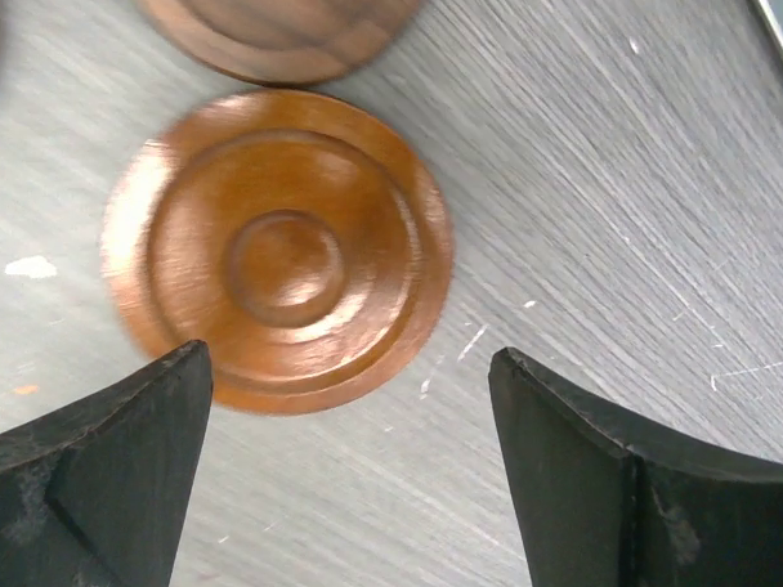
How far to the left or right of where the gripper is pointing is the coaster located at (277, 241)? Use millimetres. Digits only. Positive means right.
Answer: -23
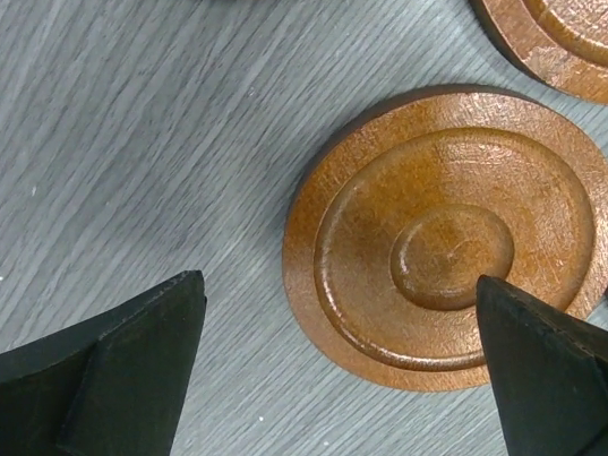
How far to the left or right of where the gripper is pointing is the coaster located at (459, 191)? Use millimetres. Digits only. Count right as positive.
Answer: 37
